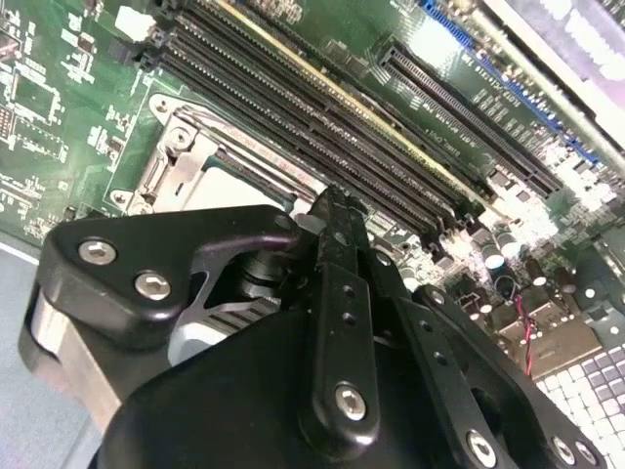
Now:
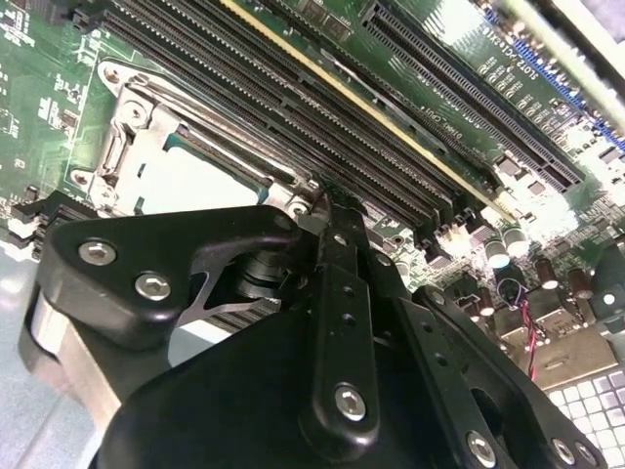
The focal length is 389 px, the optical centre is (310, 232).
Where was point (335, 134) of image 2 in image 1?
[354, 154]
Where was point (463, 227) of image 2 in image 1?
[464, 230]
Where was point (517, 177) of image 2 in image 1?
[506, 187]
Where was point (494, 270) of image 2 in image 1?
[490, 270]
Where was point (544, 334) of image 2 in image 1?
[536, 327]
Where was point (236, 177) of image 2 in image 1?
[265, 193]
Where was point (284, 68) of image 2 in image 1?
[313, 99]
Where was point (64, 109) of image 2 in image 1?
[113, 136]
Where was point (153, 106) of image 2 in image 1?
[197, 131]
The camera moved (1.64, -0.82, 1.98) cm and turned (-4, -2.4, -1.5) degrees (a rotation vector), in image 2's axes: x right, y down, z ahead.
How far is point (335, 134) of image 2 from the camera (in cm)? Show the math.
Same point in image 1: (354, 154)
Lens distortion: small
Corrected for the turn = (354, 154) rotated by (4, 2.4, 1.5) degrees = (374, 126)
Disparity in x = 374 - 335 = 39 px
Pixels from centre = 374 - 310 = 64 px
Depth = (focal length * move right - pixels from centre * move ahead) / disparity = (389 * 1.64 - 64 * 1.98) / 39 = (637.96 - 126.72) / 39 = 511.24 / 39 = 13.1 cm
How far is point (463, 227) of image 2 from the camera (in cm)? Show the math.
Same point in image 1: (464, 230)
Lens distortion: small
Corrected for the turn = (464, 230) rotated by (4, 2.4, 1.5) degrees = (484, 207)
Disparity in x = 484 - 463 = 21 px
Pixels from centre = 484 - 310 = 174 px
Depth = (focal length * move right - pixels from centre * move ahead) / disparity = (389 * 1.64 - 174 * 1.98) / 21 = (637.96 - 344.52) / 21 = 293.44 / 21 = 14.0 cm
